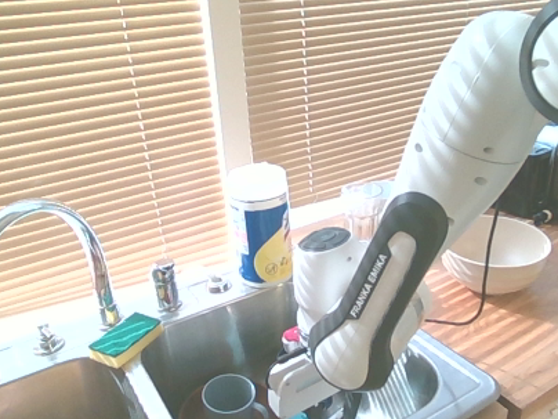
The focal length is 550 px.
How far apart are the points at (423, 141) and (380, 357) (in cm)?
22.8
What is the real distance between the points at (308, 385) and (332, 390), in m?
0.05
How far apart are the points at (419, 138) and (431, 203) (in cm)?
6.5
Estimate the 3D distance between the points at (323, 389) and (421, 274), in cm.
32.6
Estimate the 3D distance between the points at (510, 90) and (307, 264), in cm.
32.5
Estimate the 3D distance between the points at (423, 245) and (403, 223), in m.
0.03
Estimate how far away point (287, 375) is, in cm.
72.9
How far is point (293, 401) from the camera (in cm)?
74.9
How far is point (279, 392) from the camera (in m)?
0.73
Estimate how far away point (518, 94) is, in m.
0.46
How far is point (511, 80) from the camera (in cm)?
45.1
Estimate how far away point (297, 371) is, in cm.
73.5
